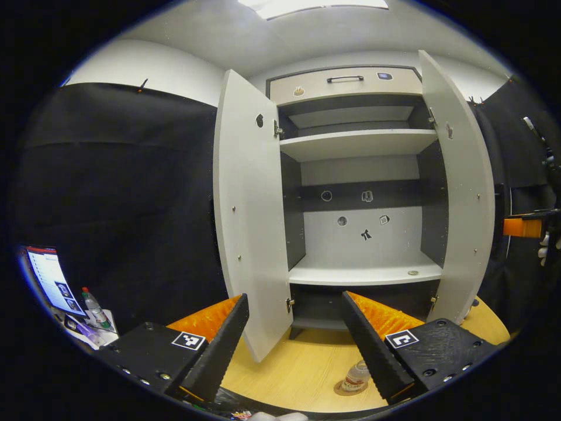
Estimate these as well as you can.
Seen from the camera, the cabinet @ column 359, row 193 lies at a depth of 66 cm.
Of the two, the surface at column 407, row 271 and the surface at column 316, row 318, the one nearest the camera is the surface at column 407, row 271.
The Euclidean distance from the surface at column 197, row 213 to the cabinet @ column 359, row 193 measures 80 cm.
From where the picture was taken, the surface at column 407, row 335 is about 6 cm away.
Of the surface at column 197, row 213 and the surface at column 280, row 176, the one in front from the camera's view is the surface at column 280, row 176.
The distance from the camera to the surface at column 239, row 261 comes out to 31 cm.
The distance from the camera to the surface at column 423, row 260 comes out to 47 cm.
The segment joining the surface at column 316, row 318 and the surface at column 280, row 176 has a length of 53 cm.
